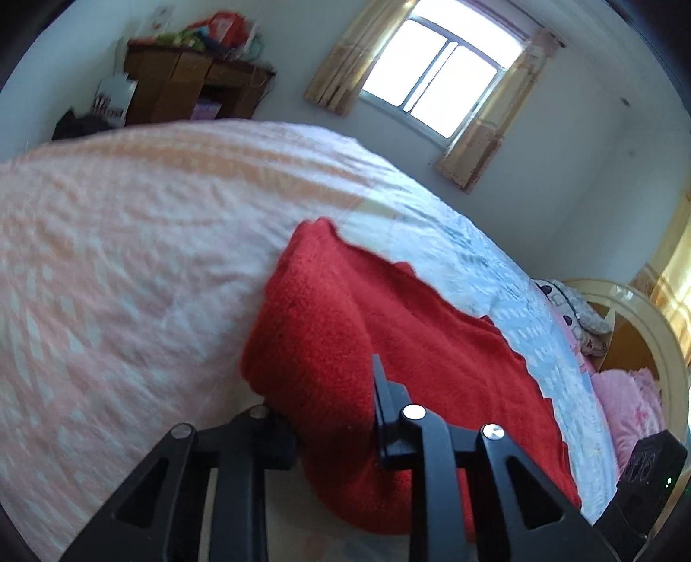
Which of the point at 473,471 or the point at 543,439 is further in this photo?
the point at 543,439

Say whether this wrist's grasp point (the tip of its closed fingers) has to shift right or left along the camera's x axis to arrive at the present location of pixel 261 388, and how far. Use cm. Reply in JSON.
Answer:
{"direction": "left", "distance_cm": 2.5}

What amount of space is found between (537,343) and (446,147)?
1746 millimetres

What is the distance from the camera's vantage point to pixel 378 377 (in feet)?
0.322

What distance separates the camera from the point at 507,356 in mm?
261

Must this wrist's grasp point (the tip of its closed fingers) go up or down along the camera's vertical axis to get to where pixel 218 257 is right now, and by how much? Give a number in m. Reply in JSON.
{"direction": "up", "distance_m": 0.060}

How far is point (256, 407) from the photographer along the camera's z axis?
3.20 inches

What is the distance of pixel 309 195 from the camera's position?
31.4 centimetres

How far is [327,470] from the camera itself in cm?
8.3

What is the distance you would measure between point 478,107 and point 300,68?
140.0cm

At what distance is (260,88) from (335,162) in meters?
1.751

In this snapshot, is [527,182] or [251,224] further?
[527,182]

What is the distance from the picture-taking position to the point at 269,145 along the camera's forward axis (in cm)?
37.3

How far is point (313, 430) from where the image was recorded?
76 mm

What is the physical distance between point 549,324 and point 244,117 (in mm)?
2312

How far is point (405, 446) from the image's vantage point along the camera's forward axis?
0.068m

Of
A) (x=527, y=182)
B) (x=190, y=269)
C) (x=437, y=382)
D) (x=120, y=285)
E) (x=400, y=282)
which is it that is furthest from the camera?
(x=527, y=182)

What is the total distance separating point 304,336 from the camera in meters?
0.086

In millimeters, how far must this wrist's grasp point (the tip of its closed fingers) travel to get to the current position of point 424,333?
103

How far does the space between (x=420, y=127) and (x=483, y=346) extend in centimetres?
197.7

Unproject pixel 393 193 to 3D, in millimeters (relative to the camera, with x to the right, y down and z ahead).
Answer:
(138, -246, 603)

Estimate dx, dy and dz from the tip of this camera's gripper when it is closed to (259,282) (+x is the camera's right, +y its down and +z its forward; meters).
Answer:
(-0.051, -0.042, 0.040)

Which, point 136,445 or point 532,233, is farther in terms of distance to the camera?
point 532,233

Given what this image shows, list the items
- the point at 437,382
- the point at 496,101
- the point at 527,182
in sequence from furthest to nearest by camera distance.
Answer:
the point at 527,182, the point at 496,101, the point at 437,382

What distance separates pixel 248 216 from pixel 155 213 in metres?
0.083

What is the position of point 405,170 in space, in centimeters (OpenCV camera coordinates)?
(52.5, -95.3, 182.6)

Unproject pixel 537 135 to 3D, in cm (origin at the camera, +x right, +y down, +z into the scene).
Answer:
(156.5, -124.6, 133.0)
